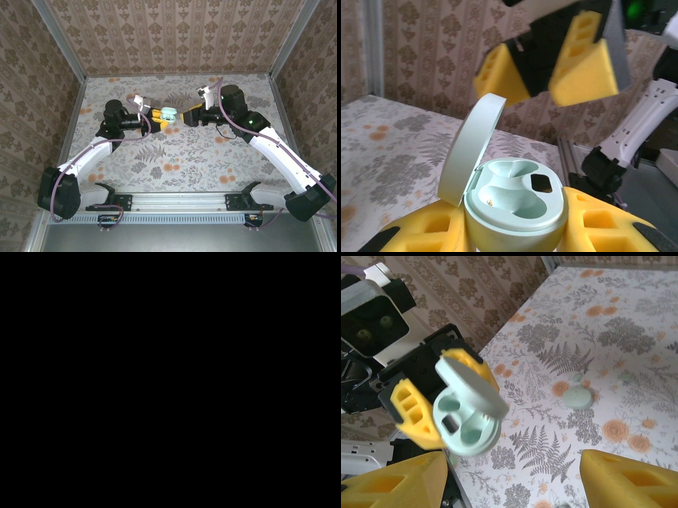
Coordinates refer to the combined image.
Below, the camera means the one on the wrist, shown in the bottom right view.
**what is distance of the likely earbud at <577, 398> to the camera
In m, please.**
0.406 m

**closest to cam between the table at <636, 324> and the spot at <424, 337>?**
the spot at <424, 337>

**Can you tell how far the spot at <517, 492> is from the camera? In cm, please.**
40.2 cm

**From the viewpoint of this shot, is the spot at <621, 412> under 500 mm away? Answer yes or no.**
yes

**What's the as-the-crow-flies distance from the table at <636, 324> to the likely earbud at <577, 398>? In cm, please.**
22.4 cm

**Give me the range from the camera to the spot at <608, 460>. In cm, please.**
7.9 cm

